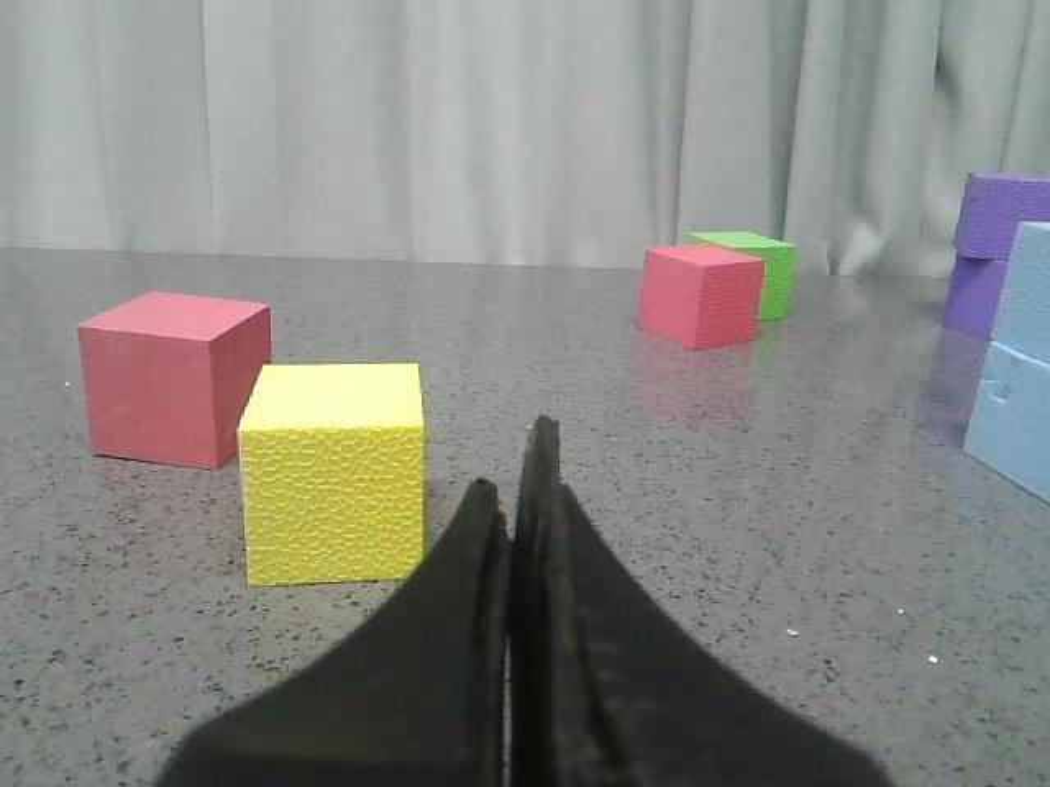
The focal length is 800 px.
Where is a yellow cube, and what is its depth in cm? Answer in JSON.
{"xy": [333, 435], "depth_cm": 26.5}
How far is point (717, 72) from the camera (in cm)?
73.5
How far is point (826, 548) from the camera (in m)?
0.322
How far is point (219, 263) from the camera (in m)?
0.735
